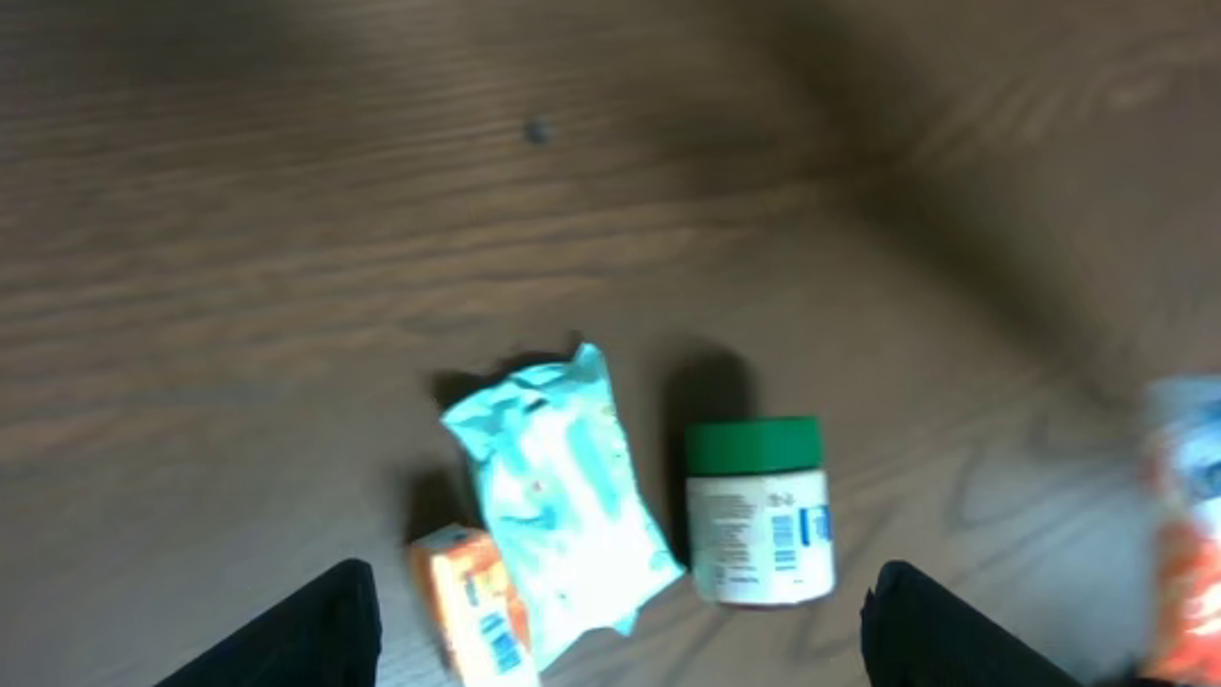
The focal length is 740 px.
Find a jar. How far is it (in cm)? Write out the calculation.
Pixel: (760, 531)
Opposite edges: (752, 422), (767, 606)
Apparent span = sqrt((767 - 752)^2 + (606 - 422)^2) = 185 px
Physical span: about 8.2 cm
Distance = focal length * physical span / apparent span = 740 * 8.2 / 185 = 32.8 cm
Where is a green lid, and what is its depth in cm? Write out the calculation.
Pixel: (765, 444)
Opposite edges: (687, 452), (818, 442)
Apparent span = sqrt((818 - 687)^2 + (452 - 442)^2) = 131 px
Physical span: about 6.2 cm
Distance = focal length * physical span / apparent span = 740 * 6.2 / 131 = 35.0 cm
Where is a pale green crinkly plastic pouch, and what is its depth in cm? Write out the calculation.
Pixel: (537, 428)
Opposite edges: (518, 374), (614, 627)
Apparent span = sqrt((614 - 518)^2 + (627 - 374)^2) = 271 px
Physical span: about 12.5 cm
Distance = focal length * physical span / apparent span = 740 * 12.5 / 271 = 34.1 cm
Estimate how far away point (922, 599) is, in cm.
8.1
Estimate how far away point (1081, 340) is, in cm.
54.0
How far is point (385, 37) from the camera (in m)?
0.347
